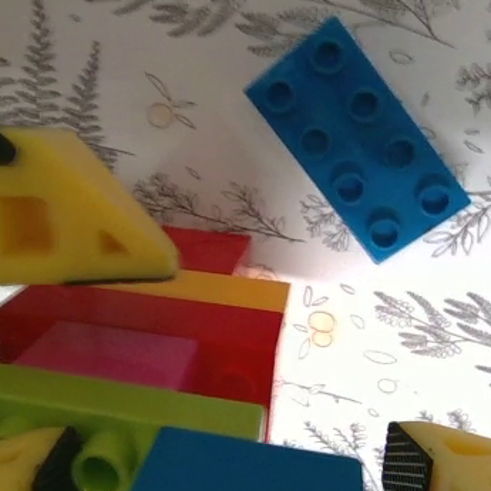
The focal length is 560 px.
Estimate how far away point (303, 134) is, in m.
0.15
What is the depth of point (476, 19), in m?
0.15
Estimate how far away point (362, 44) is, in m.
0.16
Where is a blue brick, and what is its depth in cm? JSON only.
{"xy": [323, 97], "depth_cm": 15.0}
